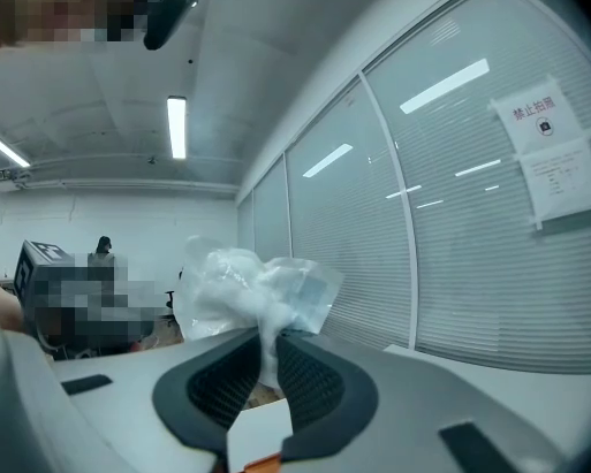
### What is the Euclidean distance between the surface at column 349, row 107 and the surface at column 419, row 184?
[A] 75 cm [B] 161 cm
[A] 75 cm

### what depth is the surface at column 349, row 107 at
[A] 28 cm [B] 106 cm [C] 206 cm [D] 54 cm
[B] 106 cm

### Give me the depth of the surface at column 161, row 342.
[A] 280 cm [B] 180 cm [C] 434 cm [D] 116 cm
[B] 180 cm

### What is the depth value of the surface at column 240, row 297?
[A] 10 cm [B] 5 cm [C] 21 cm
[A] 10 cm

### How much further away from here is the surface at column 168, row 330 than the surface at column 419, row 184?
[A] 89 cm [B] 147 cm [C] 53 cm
[B] 147 cm

